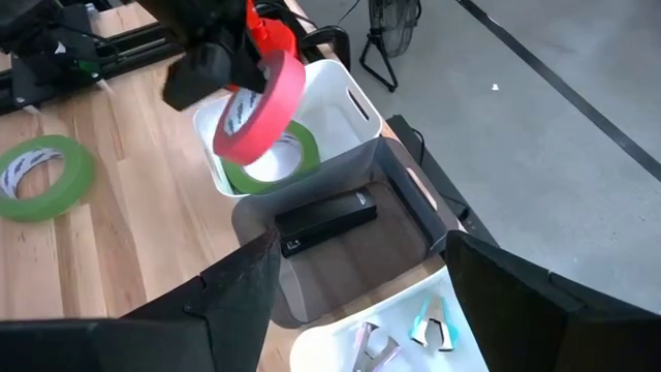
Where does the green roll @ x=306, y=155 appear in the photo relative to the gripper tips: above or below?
above
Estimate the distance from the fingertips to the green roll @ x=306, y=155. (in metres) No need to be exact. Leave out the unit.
0.33
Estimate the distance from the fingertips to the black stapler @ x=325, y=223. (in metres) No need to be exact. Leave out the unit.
0.26
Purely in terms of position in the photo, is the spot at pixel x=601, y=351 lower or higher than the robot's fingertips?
lower
